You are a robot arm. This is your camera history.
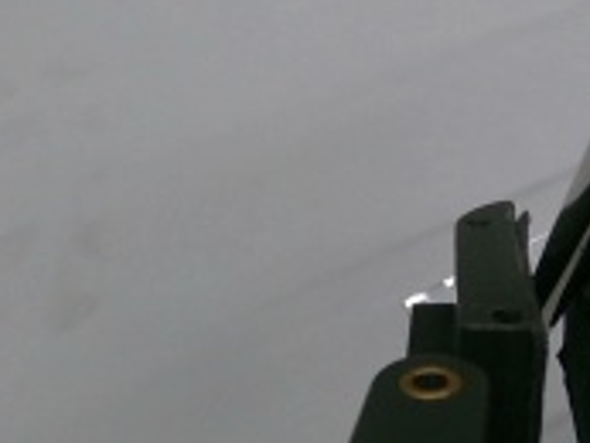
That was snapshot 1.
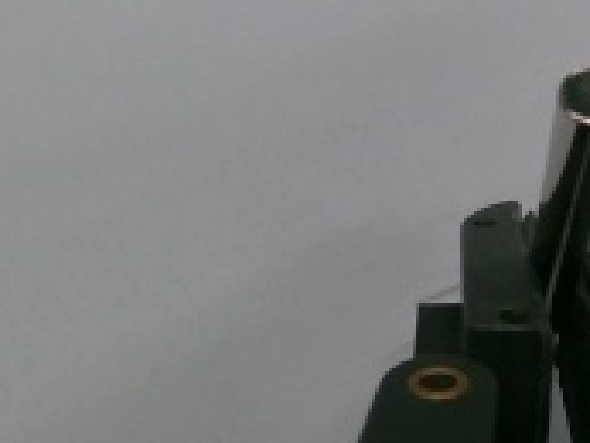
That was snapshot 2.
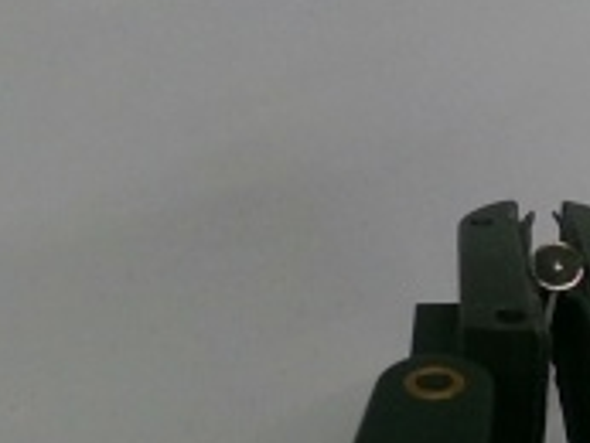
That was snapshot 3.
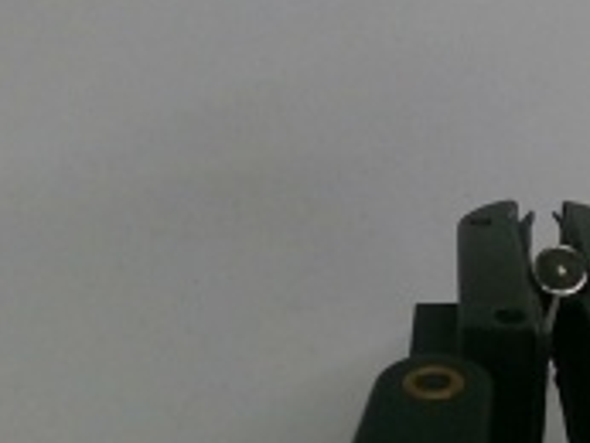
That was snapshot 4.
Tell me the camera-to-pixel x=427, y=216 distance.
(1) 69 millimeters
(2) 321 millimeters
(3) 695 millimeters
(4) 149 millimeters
(4)
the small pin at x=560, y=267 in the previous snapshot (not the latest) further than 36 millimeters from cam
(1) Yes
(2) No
(1)
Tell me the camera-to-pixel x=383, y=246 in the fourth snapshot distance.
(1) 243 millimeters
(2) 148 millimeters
(2)
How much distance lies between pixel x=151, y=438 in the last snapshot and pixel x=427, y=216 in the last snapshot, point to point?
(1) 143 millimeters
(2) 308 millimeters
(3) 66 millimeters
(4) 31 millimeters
(3)
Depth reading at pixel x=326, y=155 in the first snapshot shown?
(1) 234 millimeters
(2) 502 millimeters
(1)
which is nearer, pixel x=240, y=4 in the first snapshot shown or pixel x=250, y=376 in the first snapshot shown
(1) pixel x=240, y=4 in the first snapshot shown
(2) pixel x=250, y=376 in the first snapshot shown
(2)
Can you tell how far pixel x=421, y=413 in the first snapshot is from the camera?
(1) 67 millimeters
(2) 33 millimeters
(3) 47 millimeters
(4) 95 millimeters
(1)
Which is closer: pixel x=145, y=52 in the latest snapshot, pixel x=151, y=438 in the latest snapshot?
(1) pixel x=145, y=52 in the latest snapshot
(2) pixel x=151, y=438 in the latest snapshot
(2)
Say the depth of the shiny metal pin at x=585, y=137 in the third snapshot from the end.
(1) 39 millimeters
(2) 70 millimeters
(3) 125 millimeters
(2)
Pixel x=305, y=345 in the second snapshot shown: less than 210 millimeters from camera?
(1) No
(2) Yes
(2)
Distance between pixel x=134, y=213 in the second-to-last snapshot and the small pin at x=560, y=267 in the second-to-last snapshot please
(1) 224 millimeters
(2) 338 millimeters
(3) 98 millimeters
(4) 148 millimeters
(3)
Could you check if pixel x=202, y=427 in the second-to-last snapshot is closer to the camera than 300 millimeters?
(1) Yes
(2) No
(1)
